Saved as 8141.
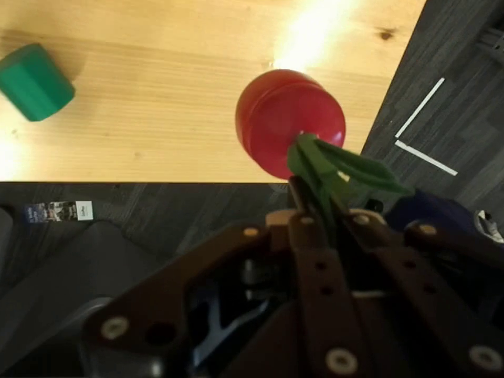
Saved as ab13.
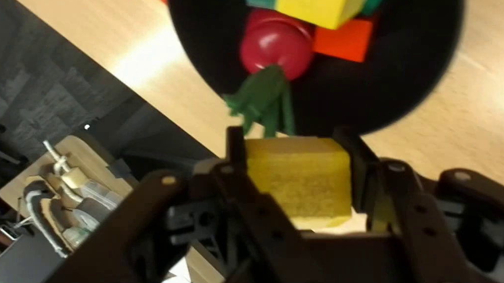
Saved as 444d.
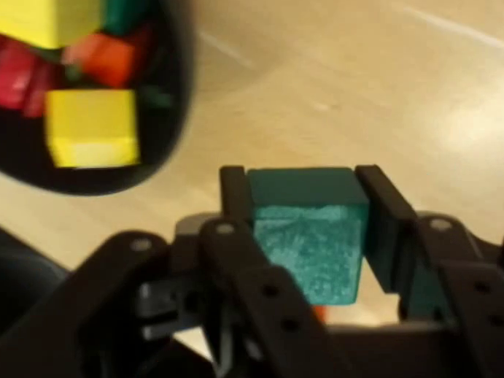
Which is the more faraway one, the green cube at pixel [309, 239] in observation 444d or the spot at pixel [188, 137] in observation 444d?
The spot at pixel [188, 137] in observation 444d.
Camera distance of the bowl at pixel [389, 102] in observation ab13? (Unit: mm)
Somewhere near 214 millimeters.
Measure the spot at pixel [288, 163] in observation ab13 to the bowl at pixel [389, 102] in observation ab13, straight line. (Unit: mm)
~101 millimeters
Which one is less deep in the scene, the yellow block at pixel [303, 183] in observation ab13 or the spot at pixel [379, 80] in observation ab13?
Pretty sure it's the yellow block at pixel [303, 183] in observation ab13.
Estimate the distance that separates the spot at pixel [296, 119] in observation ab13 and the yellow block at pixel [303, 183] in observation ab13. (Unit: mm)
Estimated: 112 millimeters.
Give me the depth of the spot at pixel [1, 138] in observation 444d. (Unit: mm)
Looks like 290 millimeters.
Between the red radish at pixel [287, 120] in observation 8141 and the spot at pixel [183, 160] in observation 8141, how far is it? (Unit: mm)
It's about 187 millimeters.
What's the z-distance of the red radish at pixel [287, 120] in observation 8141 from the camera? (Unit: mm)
About 189 millimeters from the camera.
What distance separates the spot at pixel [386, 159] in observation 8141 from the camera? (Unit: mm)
That's 1725 millimeters.
